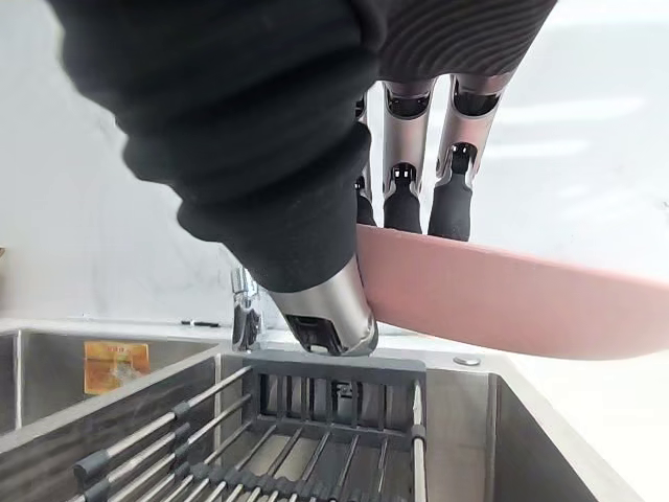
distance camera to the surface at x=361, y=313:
0.11 m
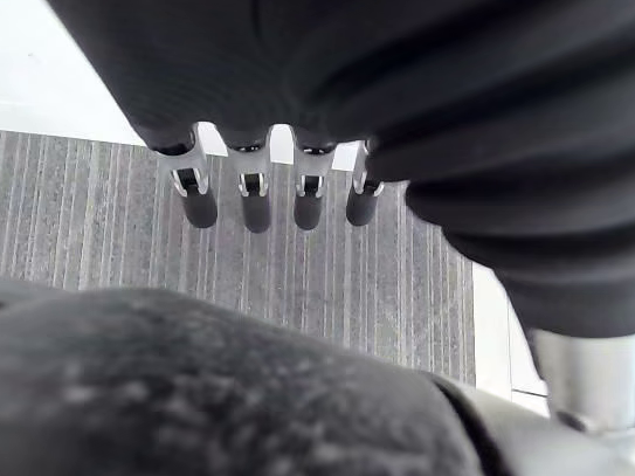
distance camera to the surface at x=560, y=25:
0.04 m
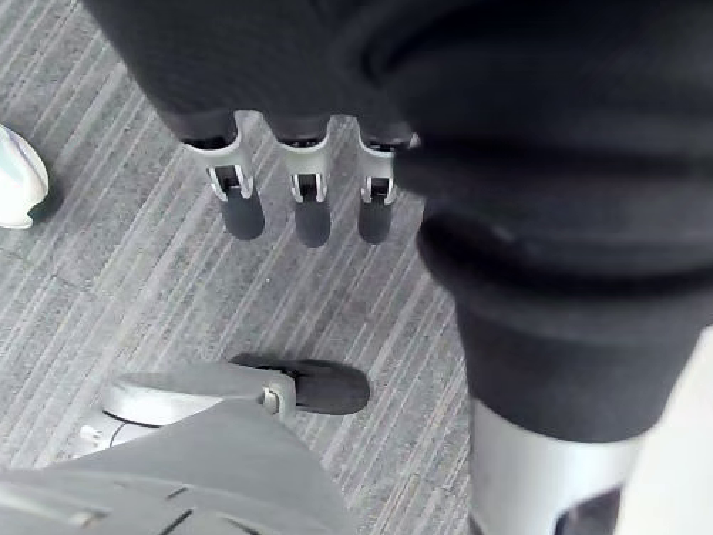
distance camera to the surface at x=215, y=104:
0.08 m
